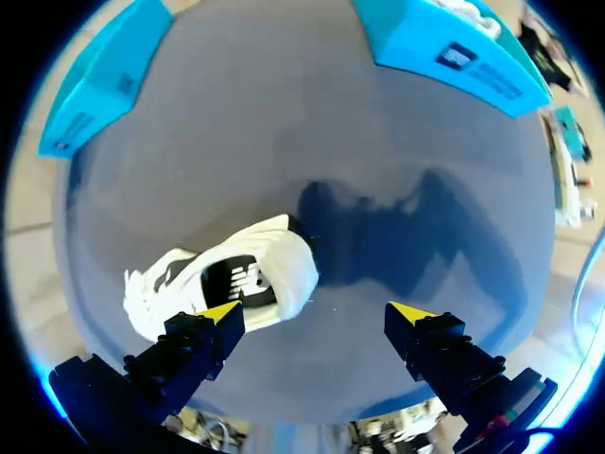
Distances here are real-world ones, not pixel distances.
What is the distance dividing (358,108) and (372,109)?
0.02 meters

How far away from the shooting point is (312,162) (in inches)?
8.44

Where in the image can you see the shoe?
(226, 274)

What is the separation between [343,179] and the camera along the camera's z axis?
0.717 feet

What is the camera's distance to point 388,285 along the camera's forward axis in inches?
9.33

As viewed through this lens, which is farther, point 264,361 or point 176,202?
point 264,361

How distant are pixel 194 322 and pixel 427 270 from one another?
26.8 centimetres

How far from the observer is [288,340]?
0.24 metres

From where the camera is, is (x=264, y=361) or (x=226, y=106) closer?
(x=226, y=106)

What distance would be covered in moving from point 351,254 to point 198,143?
0.775ft

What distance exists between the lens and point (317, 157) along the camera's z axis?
0.21m

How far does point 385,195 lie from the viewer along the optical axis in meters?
0.22

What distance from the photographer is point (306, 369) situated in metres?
0.25

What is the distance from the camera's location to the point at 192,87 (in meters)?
0.19

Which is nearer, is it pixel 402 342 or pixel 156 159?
pixel 402 342

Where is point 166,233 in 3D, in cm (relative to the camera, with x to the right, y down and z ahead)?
(-20.0, 0.1, 21.3)

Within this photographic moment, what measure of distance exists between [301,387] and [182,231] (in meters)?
0.29

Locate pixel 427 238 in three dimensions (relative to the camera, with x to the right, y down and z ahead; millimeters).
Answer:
(148, 8, 233)
